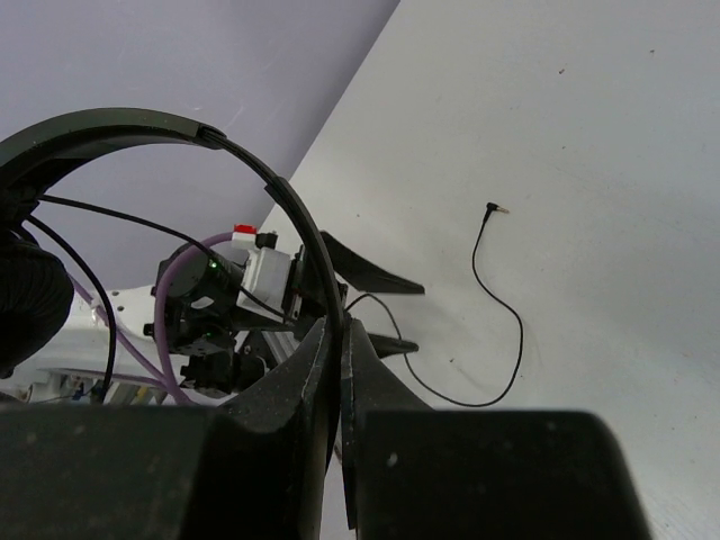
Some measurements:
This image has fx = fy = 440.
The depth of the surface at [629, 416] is 35.5cm.
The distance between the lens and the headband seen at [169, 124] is 12.1cm.
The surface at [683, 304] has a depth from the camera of 35.3cm.
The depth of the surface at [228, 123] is 80.2cm.
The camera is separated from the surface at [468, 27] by 64.4cm.
